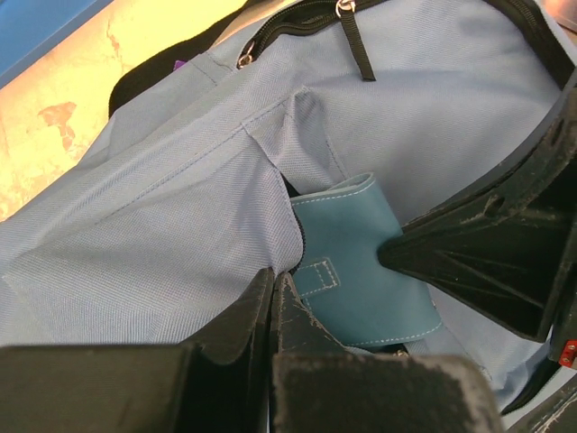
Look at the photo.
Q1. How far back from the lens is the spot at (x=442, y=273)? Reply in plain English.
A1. From where the picture was taken, the spot at (x=442, y=273) is about 6.7 inches away.

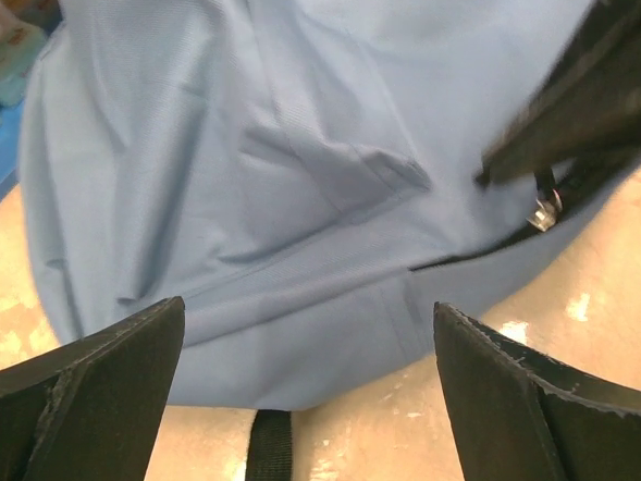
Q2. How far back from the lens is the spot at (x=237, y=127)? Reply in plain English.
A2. From where the picture was taken, the spot at (x=237, y=127) is about 7.6 inches away.

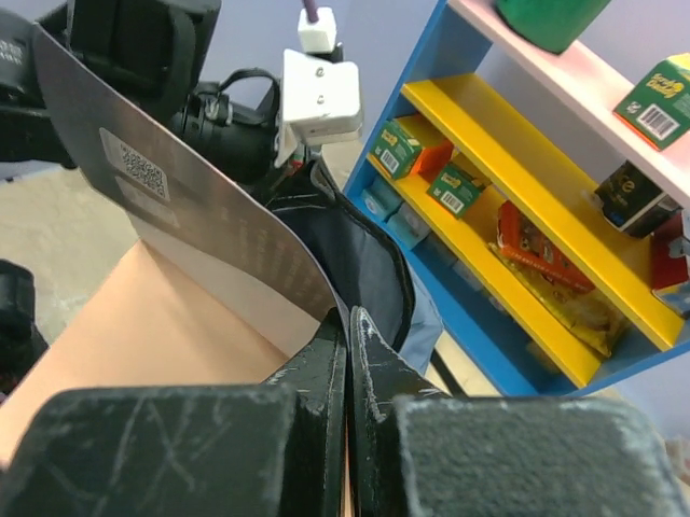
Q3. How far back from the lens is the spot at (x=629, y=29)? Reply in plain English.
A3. From where the picture was taken, the spot at (x=629, y=29) is about 24.0 inches away.

